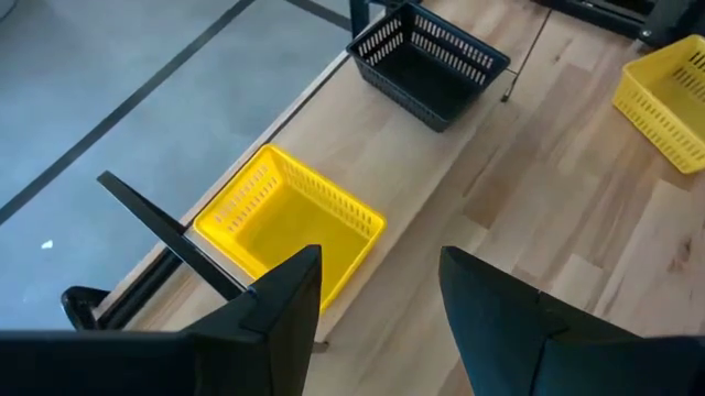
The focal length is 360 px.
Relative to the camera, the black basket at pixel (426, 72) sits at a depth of 0.472 m.
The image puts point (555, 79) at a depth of 0.497 m.
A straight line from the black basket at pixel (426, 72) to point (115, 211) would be 1.493 m long.
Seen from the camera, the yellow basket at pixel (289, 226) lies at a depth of 0.390 m.
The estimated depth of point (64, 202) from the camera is 1.507 m.
